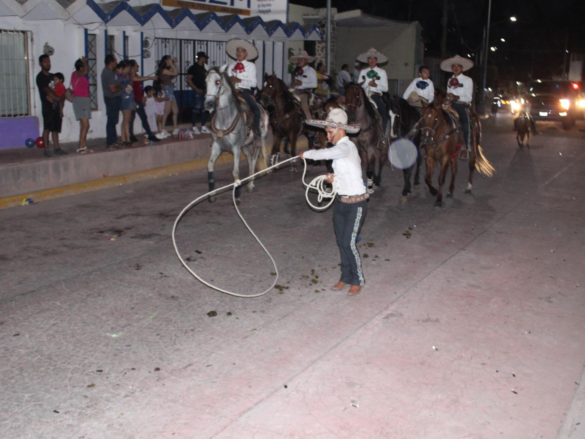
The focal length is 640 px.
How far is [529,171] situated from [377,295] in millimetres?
10345

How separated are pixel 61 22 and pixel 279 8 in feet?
28.0

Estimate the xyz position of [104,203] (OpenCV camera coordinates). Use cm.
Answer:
(-336, -28, 1145)

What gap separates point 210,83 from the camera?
10747 millimetres

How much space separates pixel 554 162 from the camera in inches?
693

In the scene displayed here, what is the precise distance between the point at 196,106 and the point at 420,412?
14709 millimetres

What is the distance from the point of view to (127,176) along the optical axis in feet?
44.2

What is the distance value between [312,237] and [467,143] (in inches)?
177

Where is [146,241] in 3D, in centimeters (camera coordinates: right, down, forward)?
(-205, 32, 899)

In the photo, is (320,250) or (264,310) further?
(320,250)

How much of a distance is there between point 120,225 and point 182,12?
861 centimetres

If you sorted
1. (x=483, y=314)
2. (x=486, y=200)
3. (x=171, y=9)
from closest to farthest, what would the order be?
(x=483, y=314)
(x=486, y=200)
(x=171, y=9)

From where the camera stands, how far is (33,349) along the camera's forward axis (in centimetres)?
557

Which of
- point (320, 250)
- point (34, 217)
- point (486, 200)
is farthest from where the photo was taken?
point (486, 200)

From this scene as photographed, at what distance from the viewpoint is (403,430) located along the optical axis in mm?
4396

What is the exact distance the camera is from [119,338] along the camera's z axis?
19.1ft

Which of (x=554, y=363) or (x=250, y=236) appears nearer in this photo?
(x=554, y=363)

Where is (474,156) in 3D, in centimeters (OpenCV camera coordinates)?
(368, -127, 1291)

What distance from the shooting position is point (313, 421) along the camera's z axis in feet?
14.7

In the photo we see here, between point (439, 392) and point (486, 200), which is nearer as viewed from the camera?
point (439, 392)

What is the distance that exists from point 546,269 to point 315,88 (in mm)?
11716

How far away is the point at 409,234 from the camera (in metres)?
9.63

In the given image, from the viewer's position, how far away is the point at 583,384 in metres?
5.10
